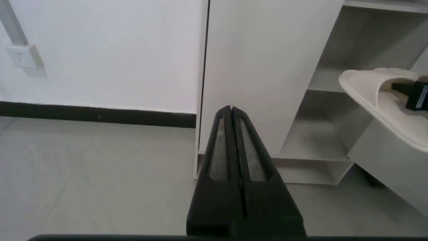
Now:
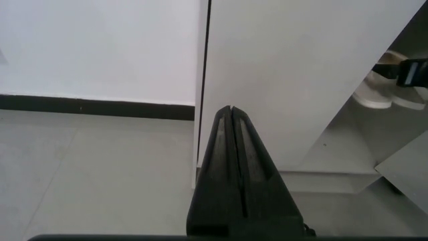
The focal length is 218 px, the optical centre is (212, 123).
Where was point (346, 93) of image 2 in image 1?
[305, 83]
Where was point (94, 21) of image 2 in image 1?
[121, 44]
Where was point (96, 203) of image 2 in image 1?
[113, 190]
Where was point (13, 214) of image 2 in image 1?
[43, 198]
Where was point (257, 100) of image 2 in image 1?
[244, 90]
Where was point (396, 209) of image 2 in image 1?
[369, 195]
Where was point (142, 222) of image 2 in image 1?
[153, 205]
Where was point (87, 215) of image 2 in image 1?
[105, 199]
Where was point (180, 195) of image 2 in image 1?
[184, 184]
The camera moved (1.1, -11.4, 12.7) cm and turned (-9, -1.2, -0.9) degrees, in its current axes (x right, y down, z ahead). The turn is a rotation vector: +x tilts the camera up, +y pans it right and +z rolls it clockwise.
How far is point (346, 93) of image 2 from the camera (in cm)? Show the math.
Same point in image 1: (305, 83)
Lens distortion: small
Without the rotation = (305, 83) rotated by (9, 1.2, 0.9) degrees = (315, 47)
Shift in y = 47 - 93 = -46 px
Pixels from centre = 47 - 123 = -76 px
Depth = (focal length · move down - pixels from centre · move ahead) / shift = (218 · (-11.4) - (-76) · 12.7) / (-46) = (-2485.2 - (-965.2)) / (-46) = -1520 / (-46) = 33.0 cm
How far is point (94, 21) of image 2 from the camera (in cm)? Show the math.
Same point in image 1: (121, 44)
Lens distortion: small
Without the rotation = (121, 44) rotated by (9, 1.2, 0.9) degrees = (121, 2)
Shift in x = 121 - 94 = 27 px
Pixels from centre = 121 - 212 = -91 px
Depth = (focal length · move right - pixels from centre · move ahead) / shift = (218 · 1.1 - (-91) · 12.7) / 27 = (239.8 - (-1155.7)) / 27 = 1395.5 / 27 = 51.7 cm
